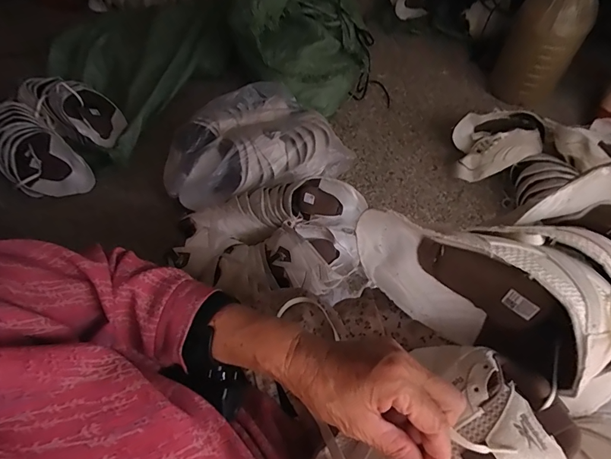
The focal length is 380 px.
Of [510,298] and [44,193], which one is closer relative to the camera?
[510,298]

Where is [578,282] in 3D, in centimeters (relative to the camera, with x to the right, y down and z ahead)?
(19.1, 3.7, 26.8)

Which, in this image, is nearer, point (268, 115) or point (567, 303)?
point (567, 303)

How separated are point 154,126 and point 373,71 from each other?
75.4 centimetres

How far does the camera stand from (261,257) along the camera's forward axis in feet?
2.522

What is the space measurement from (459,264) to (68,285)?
1.070 feet

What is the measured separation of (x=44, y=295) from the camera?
254 millimetres

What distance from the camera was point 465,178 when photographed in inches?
40.33

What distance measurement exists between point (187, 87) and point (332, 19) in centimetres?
47.3

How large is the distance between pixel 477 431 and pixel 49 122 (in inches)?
48.55

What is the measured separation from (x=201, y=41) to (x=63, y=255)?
1.005 meters

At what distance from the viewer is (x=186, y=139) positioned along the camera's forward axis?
95.2cm

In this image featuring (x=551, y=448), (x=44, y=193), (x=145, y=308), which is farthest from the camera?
(x=44, y=193)

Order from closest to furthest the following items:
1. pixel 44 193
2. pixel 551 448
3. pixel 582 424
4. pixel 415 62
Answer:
1. pixel 551 448
2. pixel 582 424
3. pixel 44 193
4. pixel 415 62

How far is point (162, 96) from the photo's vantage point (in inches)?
41.68

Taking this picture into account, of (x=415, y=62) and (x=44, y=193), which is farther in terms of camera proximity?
(x=415, y=62)

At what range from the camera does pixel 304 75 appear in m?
1.067

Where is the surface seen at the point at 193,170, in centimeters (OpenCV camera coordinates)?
(-27.5, -14.5, 91.4)

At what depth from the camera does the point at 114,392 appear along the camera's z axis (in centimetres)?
22.0

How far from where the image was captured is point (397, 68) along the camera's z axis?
1.331 meters

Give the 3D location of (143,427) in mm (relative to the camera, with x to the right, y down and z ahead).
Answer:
(-93, 114, 213)

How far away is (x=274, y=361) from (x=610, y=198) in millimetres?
301

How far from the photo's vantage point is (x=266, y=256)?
0.771m
